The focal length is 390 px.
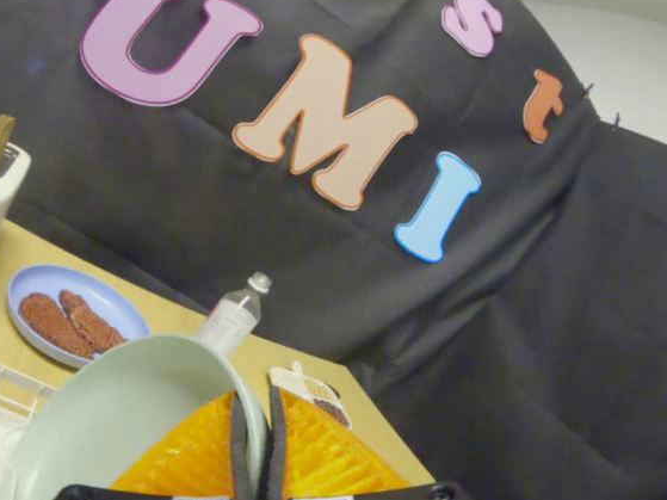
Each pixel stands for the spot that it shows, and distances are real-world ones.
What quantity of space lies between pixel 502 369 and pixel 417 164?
75.2cm

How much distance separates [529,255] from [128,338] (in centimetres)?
123.9

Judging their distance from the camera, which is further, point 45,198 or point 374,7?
point 374,7

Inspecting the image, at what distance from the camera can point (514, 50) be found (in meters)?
1.001

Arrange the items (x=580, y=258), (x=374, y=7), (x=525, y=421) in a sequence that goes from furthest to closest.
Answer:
(x=580, y=258) > (x=525, y=421) > (x=374, y=7)

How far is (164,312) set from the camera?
668mm

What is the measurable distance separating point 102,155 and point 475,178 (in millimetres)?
961

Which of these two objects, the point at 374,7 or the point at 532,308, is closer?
the point at 374,7

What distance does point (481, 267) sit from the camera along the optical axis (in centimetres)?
118.9

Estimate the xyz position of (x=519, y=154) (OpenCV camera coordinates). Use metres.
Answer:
(0.612, -0.337, 1.127)

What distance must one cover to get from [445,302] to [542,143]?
70.1 cm

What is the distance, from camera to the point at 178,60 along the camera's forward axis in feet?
2.114

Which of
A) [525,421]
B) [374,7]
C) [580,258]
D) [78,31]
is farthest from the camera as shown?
[580,258]

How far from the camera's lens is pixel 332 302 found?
0.992m

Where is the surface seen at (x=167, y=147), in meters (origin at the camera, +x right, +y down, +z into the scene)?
(-0.325, -0.236, 0.705)

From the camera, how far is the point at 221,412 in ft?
0.387

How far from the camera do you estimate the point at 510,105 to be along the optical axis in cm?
105.1

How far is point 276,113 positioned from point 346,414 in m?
0.707

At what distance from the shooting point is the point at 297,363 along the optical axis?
0.778 m

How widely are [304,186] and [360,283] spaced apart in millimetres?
328

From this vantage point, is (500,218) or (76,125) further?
(500,218)

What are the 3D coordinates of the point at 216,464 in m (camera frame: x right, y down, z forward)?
(-0.028, 0.067, 0.087)

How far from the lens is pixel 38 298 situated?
16.48 inches
